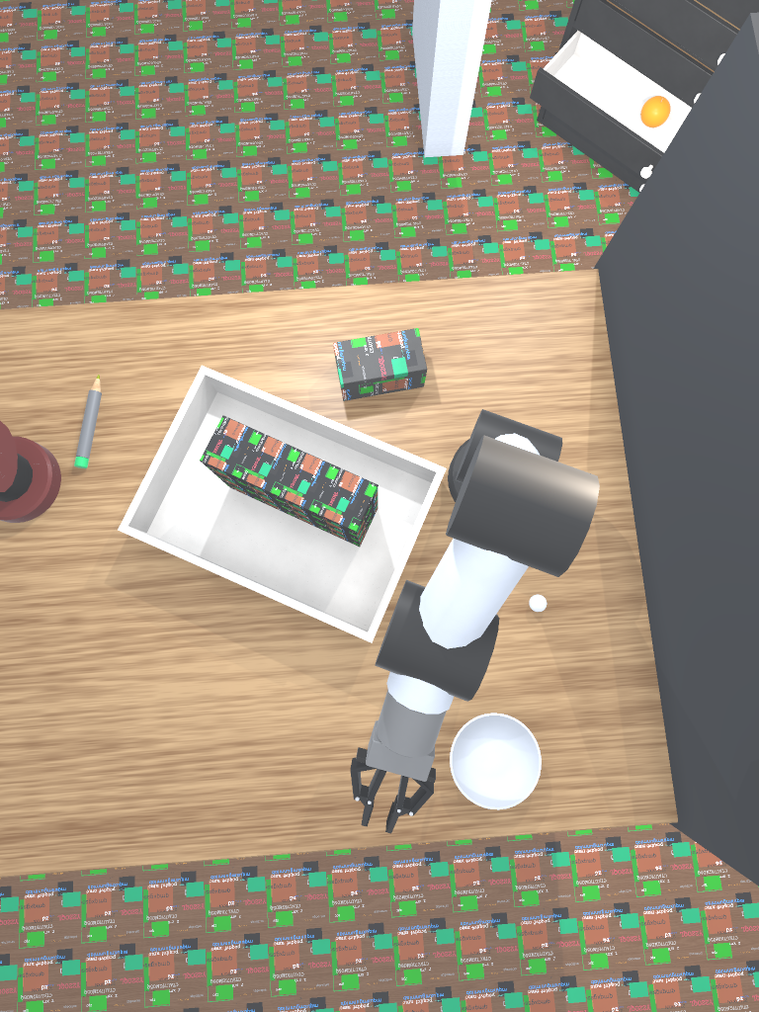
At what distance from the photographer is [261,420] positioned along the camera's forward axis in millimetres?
982

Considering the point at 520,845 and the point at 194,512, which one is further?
the point at 520,845

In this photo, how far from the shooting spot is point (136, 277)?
73.33 inches

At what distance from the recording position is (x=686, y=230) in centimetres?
75.2

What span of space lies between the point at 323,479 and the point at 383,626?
0.259 meters

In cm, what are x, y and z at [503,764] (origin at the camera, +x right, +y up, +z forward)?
(17.3, -36.0, 89.6)

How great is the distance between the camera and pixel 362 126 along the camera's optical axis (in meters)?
1.950

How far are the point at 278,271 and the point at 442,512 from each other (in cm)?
120.3

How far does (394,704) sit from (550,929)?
1.244 metres

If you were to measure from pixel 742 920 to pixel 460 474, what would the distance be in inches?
59.47

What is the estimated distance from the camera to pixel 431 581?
666 mm

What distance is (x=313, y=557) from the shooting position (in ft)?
3.104

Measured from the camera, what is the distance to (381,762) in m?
0.741

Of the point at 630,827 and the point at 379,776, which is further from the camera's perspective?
the point at 630,827

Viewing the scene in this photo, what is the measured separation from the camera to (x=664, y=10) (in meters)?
1.443

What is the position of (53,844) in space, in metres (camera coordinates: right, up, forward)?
(-0.446, -0.463, 0.880)
